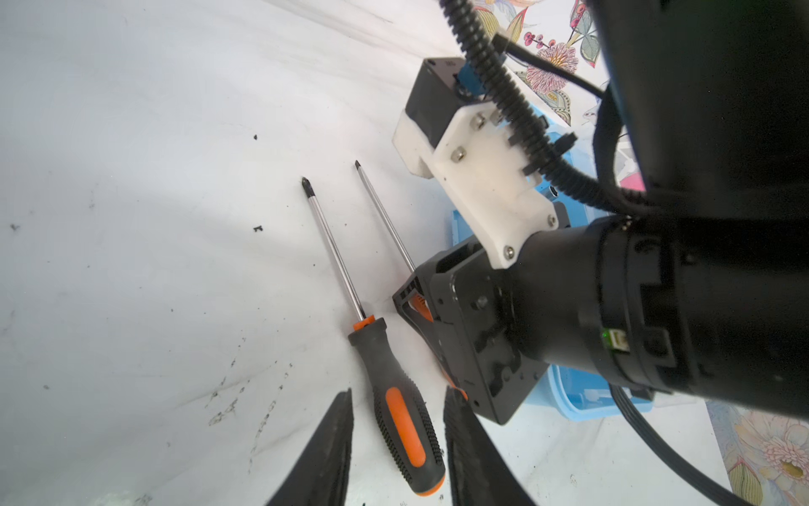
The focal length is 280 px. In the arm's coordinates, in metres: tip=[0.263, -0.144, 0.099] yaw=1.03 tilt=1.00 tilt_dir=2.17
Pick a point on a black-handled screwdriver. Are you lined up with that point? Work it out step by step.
Black-handled screwdriver: pixel (400, 410)
Where the gripper would land if it went straight down: (311, 396)
Gap right in the image ≈ 0.043 m
Gap up in the image ≈ -0.007 m
Image right, in the arm's axes = (cos(yaw), sin(yaw)) = (cos(1.03), sin(1.03)) = (0.515, 0.857)
Image up, in the arm's axes = (-sin(yaw), cos(yaw)) = (-0.857, 0.515)
Move = gap right · image right + gap up · image up = 0.043 · (0.515, 0.857) + (-0.007) · (-0.857, 0.515) = (0.028, 0.033) m
New position = tip + move = (0.263, -0.144) + (0.028, 0.033) = (0.291, -0.111) m
Length of the move = √(0.028² + 0.033²) = 0.043 m
Lined up (within 0.02 m)? 0.043 ≥ 0.02, so no
